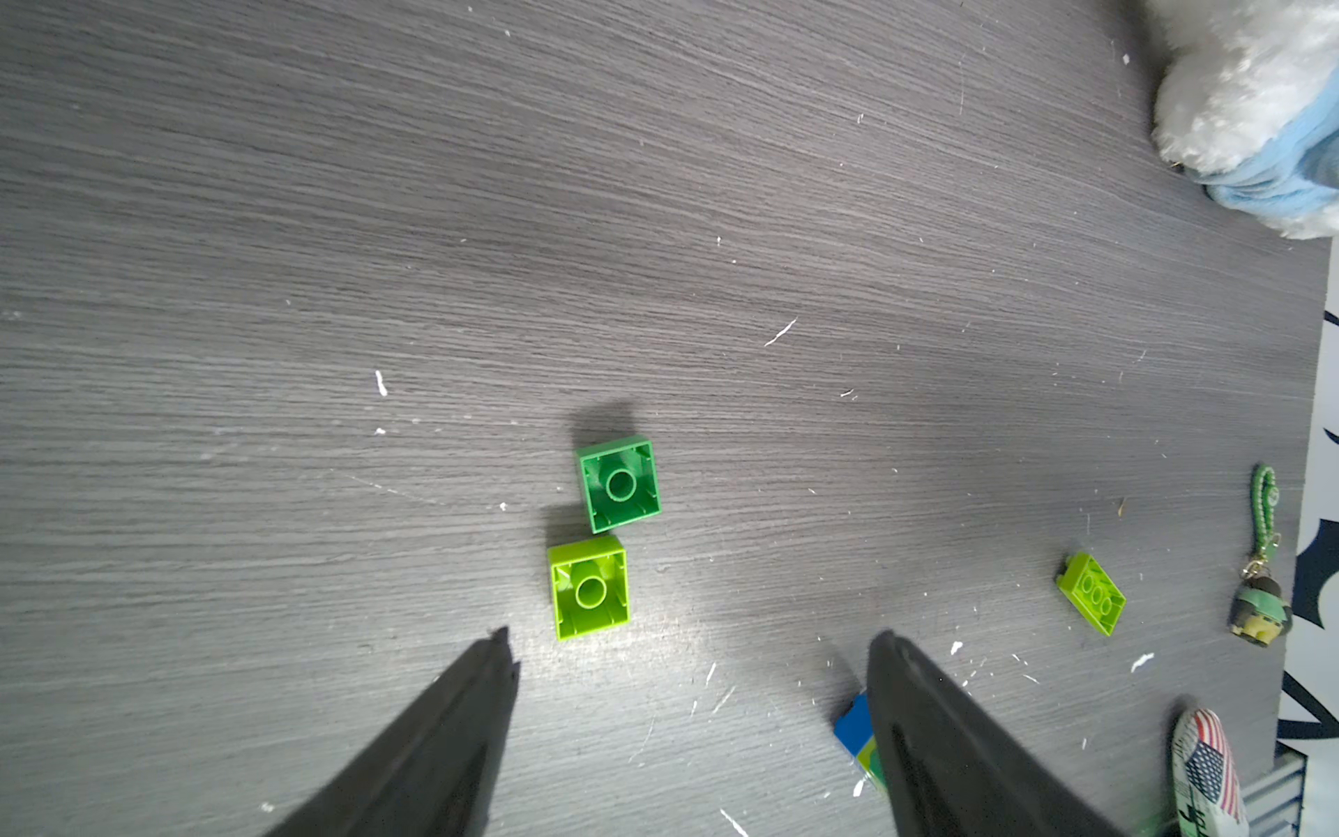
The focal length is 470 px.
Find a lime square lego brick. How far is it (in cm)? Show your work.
Location: (588, 568)
Endpoints: (552, 591), (627, 583)
Size in the image = √((627 - 552)² + (591 - 583)²) = 75 px
Actual size ≈ 3.3 cm
Distance = focal length · actual size / size in the image = 470 · 3.3 / 75 = 20.7 cm
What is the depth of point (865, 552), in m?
0.282
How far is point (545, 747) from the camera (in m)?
0.219
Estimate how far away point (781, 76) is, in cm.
24.4
